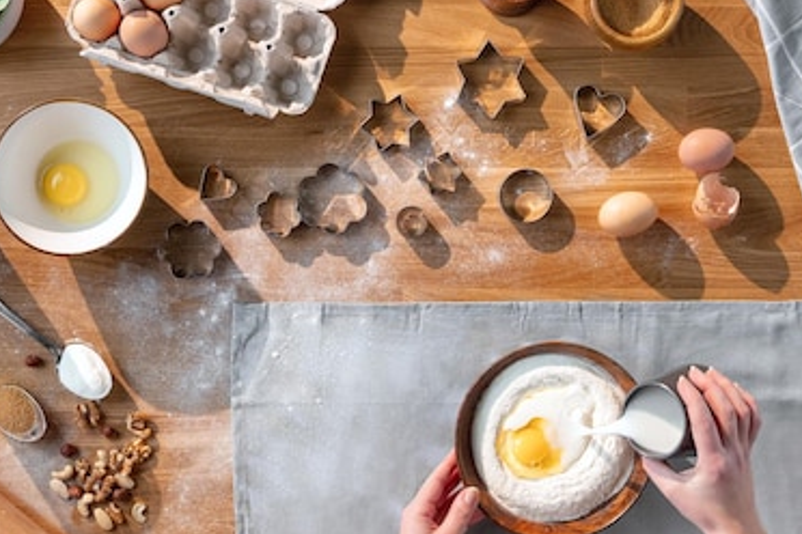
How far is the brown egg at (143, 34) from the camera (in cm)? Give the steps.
Edges: (117, 34), (169, 34)
Real size across the line of sight: about 5.8 cm
Apparent size = 169 - 117 = 52 px
Focal length: about 1000 px
Depth = focal length * real size / apparent size = 1000 * 5.8 / 52 = 111.5 cm
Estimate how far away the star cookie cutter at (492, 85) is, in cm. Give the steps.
Edges: (481, 48), (523, 102)
Real size across the line of sight: about 8.3 cm
Apparent size = sqrt((523 - 481)^2 + (102 - 48)^2) = 68 px
Depth = focal length * real size / apparent size = 1000 * 8.3 / 68 = 122.1 cm
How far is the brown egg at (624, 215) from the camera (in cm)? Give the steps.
Edges: (597, 215), (658, 215)
Real size across the line of sight: about 7.1 cm
Apparent size = 658 - 597 = 61 px
Depth = focal length * real size / apparent size = 1000 * 7.1 / 61 = 116.4 cm
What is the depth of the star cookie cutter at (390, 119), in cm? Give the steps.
Edges: (362, 122), (419, 122)
Real size across the line of sight: about 6.8 cm
Apparent size = 419 - 362 = 57 px
Depth = focal length * real size / apparent size = 1000 * 6.8 / 57 = 119.3 cm
